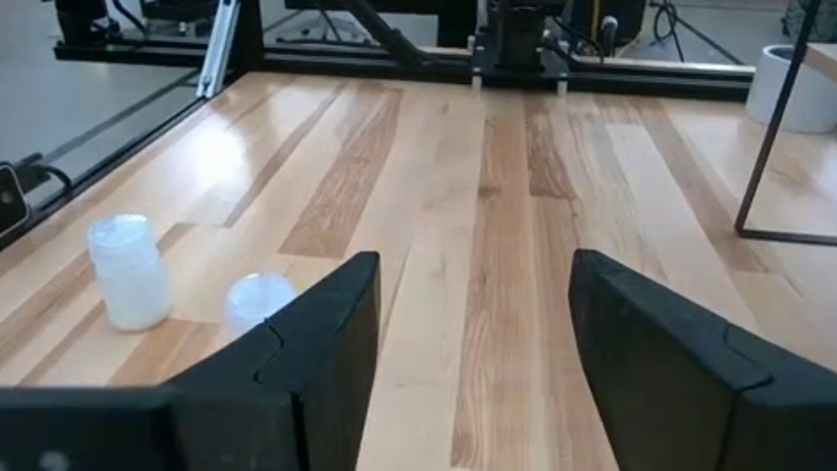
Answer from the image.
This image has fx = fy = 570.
Length of the small bottle @ [132, 283] (mm)? Use a full sentence.
The estimate for the length of the small bottle @ [132, 283] is 66 millimeters.
